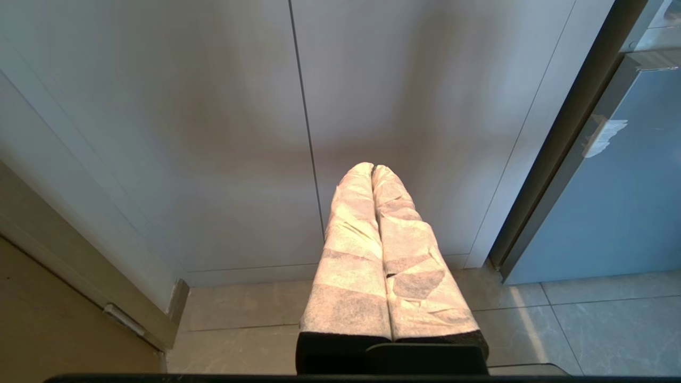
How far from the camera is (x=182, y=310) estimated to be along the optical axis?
1.106 meters

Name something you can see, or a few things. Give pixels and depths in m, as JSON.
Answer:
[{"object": "tile floor", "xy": [585, 330], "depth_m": 1.053}]

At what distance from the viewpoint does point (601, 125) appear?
662mm

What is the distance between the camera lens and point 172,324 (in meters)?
1.040

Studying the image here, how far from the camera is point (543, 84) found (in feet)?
2.228

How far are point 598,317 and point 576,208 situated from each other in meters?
0.481

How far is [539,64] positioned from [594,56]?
0.376ft

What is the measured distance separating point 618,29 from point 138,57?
0.817 metres

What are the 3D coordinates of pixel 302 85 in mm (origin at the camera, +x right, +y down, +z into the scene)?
(-63, -194, 637)

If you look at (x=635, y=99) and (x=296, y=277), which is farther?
(x=296, y=277)

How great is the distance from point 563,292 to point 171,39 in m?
1.282

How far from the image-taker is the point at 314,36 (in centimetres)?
57.3

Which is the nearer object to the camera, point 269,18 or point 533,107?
point 269,18

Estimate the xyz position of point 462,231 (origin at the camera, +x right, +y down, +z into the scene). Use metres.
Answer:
(0.369, 0.115, 1.030)

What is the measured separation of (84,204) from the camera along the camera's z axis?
0.709m

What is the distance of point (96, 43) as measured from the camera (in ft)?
1.803

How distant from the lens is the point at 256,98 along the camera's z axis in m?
0.648
